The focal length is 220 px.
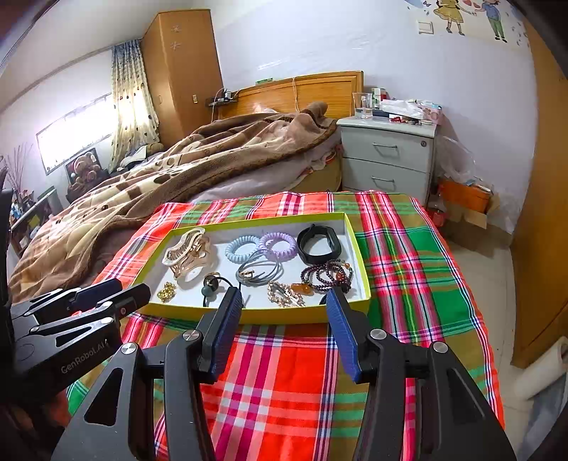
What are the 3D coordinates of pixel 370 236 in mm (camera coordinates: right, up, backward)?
(125, 3, -295)

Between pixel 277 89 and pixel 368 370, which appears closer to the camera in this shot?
pixel 368 370

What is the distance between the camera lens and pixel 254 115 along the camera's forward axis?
4.163 ft

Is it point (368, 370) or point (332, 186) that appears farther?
point (332, 186)

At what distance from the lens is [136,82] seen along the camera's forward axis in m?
1.581

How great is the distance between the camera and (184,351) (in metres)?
0.065

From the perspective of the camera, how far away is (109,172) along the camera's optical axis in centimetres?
172.5

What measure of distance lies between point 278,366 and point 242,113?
1946 millimetres

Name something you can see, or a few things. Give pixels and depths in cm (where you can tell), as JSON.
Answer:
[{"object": "yellow tray", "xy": [249, 316], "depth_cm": 19.7}, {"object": "plaid cloth", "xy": [408, 266], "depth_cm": 23.3}, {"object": "beaded bracelet", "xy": [328, 275]}]

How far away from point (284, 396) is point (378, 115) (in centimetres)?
103.9

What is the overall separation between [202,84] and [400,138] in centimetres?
189.4

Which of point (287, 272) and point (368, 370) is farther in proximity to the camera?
point (287, 272)

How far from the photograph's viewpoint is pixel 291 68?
1.253 metres

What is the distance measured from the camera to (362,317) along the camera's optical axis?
89 millimetres

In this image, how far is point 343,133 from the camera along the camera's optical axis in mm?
806

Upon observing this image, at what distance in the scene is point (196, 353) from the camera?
6.9cm

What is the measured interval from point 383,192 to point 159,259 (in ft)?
1.352

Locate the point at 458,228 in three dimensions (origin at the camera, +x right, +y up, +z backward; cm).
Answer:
(86.4, 4.7, -81.7)
